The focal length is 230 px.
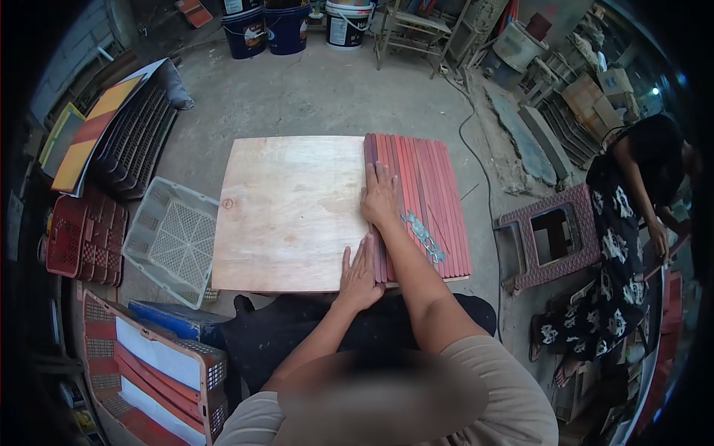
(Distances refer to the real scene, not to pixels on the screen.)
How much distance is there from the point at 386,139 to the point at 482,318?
1.566 feet

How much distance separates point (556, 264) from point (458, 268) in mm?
526

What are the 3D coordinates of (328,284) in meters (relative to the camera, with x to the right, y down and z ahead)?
(-0.064, 0.116, 0.461)

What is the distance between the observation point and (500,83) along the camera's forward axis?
1242 mm

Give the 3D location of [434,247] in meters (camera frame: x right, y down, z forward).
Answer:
(0.163, 0.043, 0.485)

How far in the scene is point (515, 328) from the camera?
0.83m

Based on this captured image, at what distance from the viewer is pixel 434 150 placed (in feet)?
1.89

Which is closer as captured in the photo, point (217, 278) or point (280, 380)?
point (280, 380)

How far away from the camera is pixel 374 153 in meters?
0.54

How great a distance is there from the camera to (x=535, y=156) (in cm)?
109.3

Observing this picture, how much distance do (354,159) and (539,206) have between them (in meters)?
0.74

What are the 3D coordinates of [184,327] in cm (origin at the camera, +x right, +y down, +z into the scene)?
(-42.7, 24.1, 39.4)

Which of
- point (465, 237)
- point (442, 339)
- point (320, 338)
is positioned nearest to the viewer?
point (442, 339)

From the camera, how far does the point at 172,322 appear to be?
38.4cm

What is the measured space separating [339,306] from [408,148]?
1.376 ft

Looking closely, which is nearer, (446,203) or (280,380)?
(280,380)

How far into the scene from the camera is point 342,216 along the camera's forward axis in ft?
1.69

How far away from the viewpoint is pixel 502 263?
902 mm

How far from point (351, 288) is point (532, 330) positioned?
1058mm

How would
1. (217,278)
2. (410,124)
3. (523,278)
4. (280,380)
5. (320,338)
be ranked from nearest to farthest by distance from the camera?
1. (280,380)
2. (320,338)
3. (217,278)
4. (523,278)
5. (410,124)

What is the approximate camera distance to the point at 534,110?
1.15m

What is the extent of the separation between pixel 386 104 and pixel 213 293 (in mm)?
1187

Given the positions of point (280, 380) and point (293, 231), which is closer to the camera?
point (280, 380)
